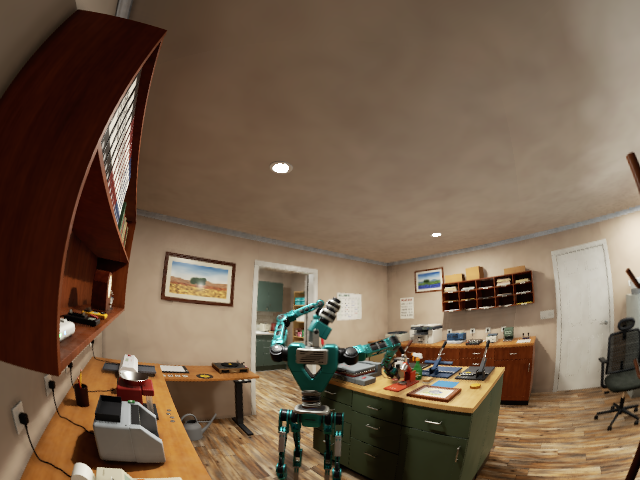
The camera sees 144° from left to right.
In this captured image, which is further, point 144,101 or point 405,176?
point 405,176

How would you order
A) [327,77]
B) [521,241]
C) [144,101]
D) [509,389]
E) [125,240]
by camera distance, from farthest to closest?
[521,241] → [509,389] → [125,240] → [327,77] → [144,101]

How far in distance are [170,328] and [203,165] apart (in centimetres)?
189.7

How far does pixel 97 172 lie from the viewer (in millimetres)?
399

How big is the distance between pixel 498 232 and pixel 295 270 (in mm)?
2981

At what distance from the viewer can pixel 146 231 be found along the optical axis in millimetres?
2433

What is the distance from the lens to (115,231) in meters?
0.831

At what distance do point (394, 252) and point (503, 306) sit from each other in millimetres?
2008

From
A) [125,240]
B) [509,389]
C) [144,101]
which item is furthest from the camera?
[509,389]

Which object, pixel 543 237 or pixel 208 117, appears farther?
pixel 543 237

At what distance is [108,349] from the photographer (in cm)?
186.9

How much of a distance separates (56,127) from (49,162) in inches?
2.87

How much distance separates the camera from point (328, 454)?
4.126ft

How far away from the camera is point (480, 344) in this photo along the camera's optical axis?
2.885 metres

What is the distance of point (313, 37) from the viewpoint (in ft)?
2.475

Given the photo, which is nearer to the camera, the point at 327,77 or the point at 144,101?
the point at 144,101

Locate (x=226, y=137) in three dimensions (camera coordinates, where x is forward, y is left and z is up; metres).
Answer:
(1.361, 0.555, 0.608)

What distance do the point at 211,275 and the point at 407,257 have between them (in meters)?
3.398

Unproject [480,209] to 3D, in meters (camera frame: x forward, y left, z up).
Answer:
(2.263, -1.657, 0.315)

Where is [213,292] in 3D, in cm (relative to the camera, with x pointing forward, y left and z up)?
(282.1, 127.1, -62.6)

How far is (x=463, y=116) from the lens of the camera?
3.602 feet

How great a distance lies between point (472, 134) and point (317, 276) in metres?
3.064

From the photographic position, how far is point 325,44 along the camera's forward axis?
0.787m
